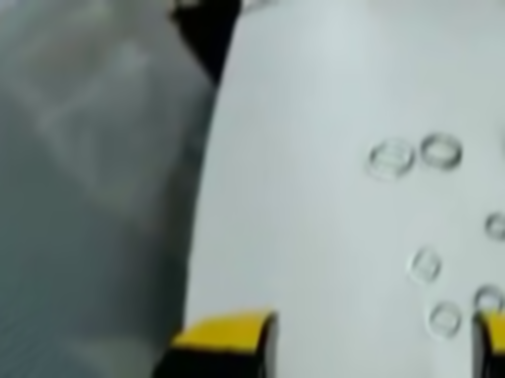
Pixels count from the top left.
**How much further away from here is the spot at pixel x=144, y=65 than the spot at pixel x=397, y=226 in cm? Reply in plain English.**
Close to 9.2 cm.

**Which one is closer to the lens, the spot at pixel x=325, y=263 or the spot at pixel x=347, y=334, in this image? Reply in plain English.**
Closer: the spot at pixel x=347, y=334

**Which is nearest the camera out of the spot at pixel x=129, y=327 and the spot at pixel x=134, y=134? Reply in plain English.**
That's the spot at pixel x=129, y=327.

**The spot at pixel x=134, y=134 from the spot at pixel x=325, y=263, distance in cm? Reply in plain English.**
Somewhere around 16.6 cm.

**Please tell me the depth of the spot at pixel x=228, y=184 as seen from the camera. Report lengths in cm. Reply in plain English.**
28.0 cm.

